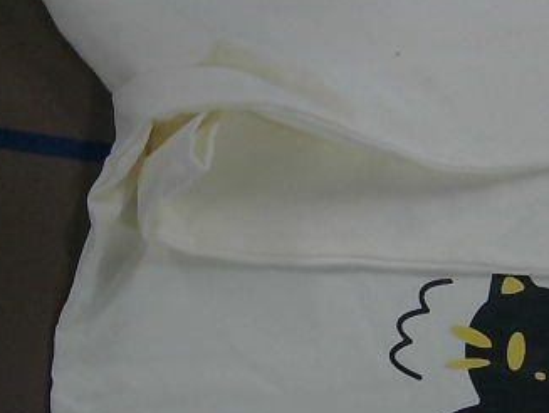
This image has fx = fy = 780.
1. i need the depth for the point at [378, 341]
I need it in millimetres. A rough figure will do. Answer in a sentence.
I'd estimate 356 mm.
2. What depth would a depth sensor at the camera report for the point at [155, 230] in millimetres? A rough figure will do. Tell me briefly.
About 354 mm from the camera.
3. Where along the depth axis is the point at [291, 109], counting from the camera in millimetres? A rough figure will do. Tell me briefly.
Somewhere near 351 mm.
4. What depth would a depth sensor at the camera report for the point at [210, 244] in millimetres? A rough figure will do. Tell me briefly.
357 mm or so.
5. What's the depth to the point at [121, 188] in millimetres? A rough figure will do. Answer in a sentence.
I'd estimate 357 mm.
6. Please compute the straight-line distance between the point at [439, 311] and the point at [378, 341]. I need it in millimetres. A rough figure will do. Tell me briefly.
Looks like 34 mm.
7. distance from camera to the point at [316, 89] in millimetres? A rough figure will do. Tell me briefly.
About 381 mm.
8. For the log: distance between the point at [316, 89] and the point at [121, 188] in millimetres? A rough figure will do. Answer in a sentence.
I get 103 mm.
